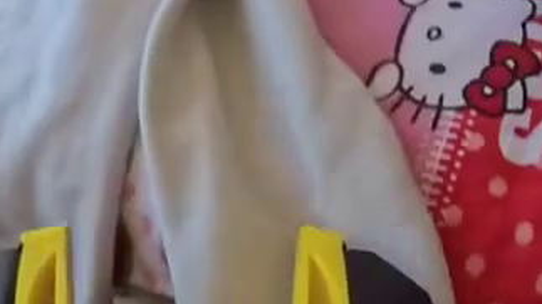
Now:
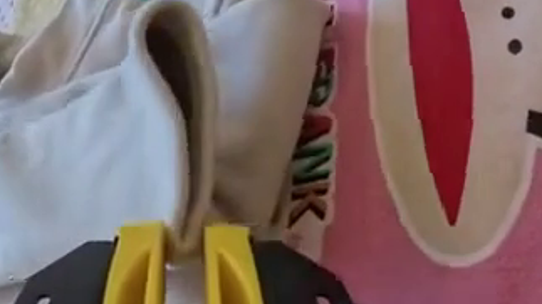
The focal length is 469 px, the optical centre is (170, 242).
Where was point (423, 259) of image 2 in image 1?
out of view
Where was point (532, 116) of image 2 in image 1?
out of view
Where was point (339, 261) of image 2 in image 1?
out of view
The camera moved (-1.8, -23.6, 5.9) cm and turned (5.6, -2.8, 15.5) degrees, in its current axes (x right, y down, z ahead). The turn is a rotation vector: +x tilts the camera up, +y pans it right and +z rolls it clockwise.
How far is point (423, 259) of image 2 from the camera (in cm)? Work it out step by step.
Match in image 1: out of view, so can't triangulate
Depth ≈ 17.0 cm
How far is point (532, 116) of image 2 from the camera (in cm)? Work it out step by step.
Match in image 1: out of view, so can't triangulate
Depth ≈ 15.1 cm
